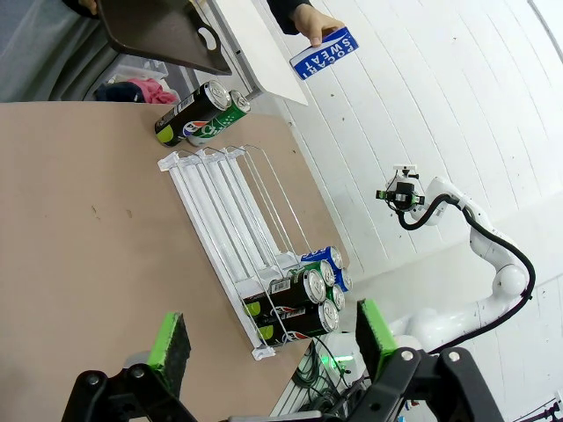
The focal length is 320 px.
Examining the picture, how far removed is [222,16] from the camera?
1051 mm

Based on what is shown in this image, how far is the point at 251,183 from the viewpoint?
2.417 ft

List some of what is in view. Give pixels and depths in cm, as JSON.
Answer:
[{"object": "white wall", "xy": [457, 132], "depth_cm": 174.4}]

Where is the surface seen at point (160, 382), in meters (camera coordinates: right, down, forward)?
(-0.044, 0.062, 0.101)

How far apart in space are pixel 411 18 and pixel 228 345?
2094mm

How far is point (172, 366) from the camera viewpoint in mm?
126

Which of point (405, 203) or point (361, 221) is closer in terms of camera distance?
point (405, 203)

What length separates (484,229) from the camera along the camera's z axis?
0.777 meters

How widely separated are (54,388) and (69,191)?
0.234 m

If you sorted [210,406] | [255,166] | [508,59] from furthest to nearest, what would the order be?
1. [508,59]
2. [255,166]
3. [210,406]

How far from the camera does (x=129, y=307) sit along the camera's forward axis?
1.169 ft

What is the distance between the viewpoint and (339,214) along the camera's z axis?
215.9cm

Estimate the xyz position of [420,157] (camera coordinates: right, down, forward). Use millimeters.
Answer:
(889, -359, 1869)

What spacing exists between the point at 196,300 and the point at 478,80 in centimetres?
203.9

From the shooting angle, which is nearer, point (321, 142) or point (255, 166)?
point (255, 166)

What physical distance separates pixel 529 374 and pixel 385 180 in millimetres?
2018

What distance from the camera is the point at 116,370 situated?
0.997ft

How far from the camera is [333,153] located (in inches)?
81.66
